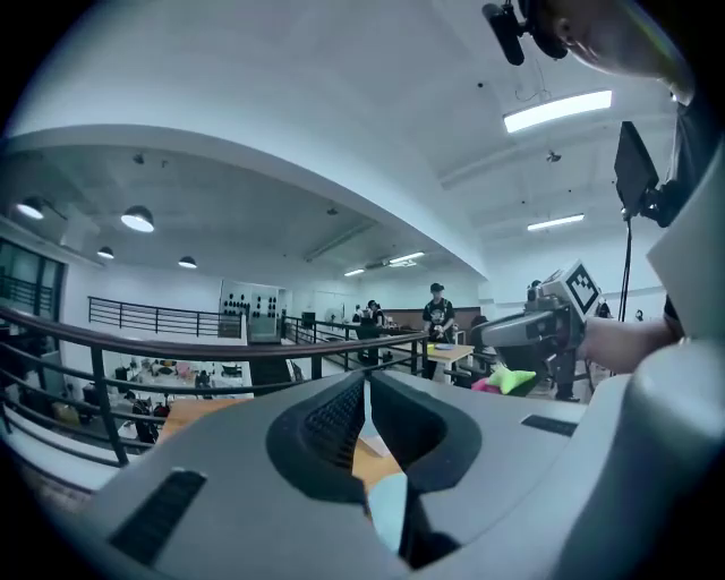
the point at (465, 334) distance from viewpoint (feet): 15.1
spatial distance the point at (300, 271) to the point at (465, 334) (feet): 19.3
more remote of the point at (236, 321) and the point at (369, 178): point at (236, 321)
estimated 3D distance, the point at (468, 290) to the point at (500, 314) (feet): 3.8
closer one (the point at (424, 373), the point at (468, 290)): point at (424, 373)
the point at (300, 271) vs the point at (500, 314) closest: point at (500, 314)
